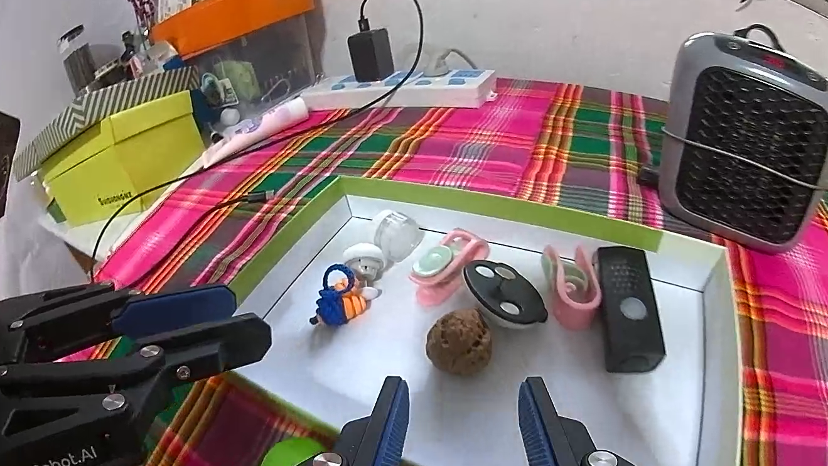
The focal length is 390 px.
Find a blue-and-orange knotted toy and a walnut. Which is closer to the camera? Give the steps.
Blue-and-orange knotted toy: pixel (339, 298), depth ≈ 19.1 cm
Walnut: pixel (458, 341), depth ≈ 15.8 cm
Comparison: 15.8 < 19.1
Answer: walnut
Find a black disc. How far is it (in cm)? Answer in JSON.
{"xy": [504, 297], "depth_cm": 17.8}
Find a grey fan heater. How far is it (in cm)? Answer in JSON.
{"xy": [748, 143], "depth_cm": 16.5}
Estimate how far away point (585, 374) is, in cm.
16.7
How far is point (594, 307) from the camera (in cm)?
17.1
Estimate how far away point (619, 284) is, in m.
0.173
